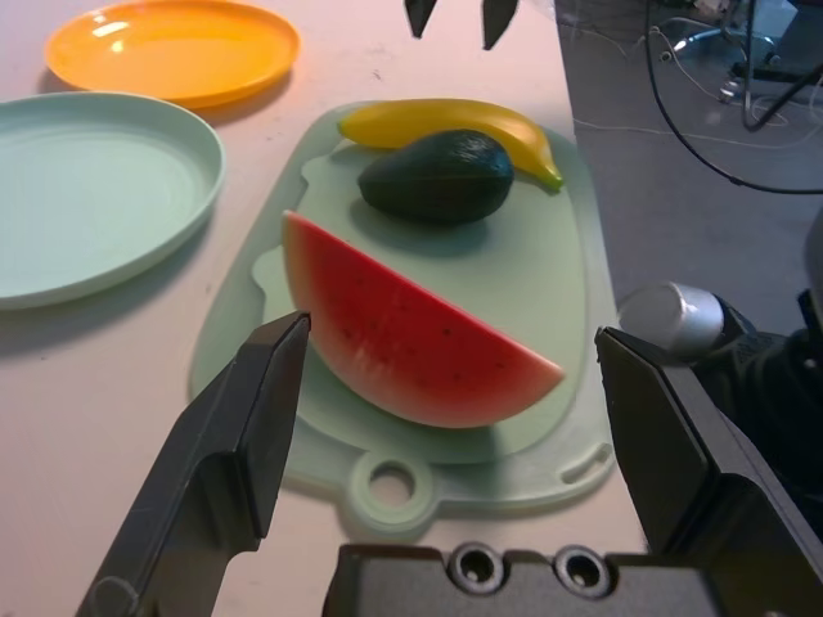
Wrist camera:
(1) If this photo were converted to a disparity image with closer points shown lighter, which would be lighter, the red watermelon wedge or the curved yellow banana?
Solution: The red watermelon wedge
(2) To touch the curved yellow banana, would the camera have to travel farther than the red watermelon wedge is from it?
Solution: Yes
